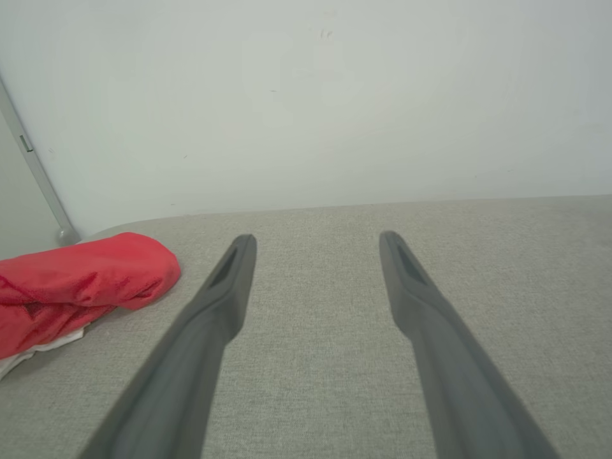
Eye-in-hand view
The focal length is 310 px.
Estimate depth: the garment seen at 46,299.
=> 271 millimetres.
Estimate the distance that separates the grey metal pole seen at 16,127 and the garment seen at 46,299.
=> 617 millimetres.
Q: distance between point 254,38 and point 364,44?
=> 203 millimetres.
